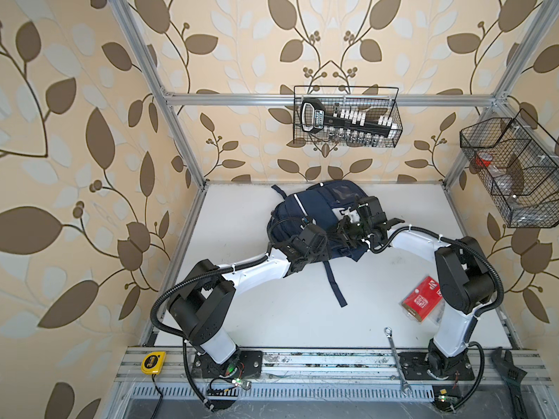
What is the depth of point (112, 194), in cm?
73.1
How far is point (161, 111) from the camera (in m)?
0.96
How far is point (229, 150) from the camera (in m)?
1.14
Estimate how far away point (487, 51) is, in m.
0.83
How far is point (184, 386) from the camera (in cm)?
72.3
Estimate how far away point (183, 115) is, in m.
1.01
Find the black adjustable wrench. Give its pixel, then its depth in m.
(512, 376), 0.725 m
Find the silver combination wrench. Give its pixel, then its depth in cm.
(406, 389), 71.0 cm
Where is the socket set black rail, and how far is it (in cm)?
(313, 118), 88.1 cm
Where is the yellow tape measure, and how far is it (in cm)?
(152, 363), 73.9 cm
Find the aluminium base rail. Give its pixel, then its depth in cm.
(288, 375), 74.0 cm
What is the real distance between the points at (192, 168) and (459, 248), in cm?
110.1
